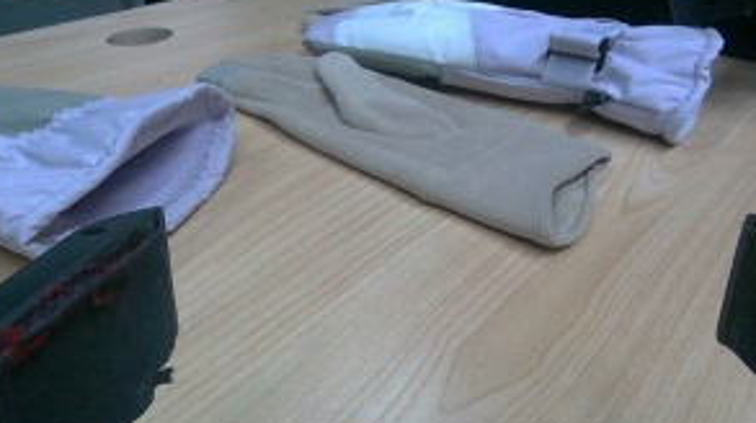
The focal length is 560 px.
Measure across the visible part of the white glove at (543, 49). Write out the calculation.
Actual size: about 21.3 cm
Edge pixels: (364, 5), (705, 89)
Size in pixels = sqrt((705 - 364)^2 + (89 - 5)^2) = 351 px
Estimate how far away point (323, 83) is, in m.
0.308
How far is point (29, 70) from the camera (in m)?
0.377
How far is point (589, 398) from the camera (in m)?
0.158
